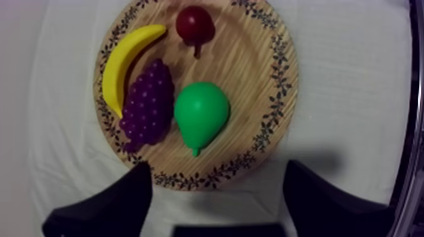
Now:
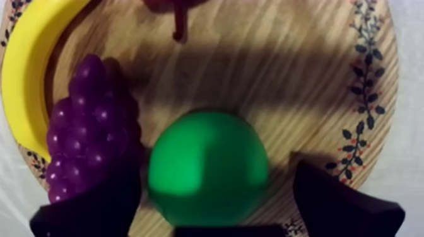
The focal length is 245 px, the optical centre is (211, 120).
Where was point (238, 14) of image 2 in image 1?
[221, 47]
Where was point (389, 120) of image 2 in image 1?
[295, 91]
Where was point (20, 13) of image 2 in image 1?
[117, 38]
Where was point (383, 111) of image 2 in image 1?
[290, 86]
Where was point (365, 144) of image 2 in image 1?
[282, 104]
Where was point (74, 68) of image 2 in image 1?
[145, 69]
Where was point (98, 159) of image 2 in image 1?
[154, 99]
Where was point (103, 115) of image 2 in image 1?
[160, 82]
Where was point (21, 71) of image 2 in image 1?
[119, 62]
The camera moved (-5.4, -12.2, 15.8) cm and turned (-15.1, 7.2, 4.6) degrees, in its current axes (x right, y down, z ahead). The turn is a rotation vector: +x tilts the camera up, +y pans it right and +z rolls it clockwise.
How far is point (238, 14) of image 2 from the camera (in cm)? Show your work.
Match in image 1: (221, 47)
Lens distortion: too large to triangulate
Depth by eye ~ 13.6 cm
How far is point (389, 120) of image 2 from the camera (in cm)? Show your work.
Match in image 1: (295, 91)
Lens distortion: too large to triangulate
Depth by eye ~ 13.1 cm
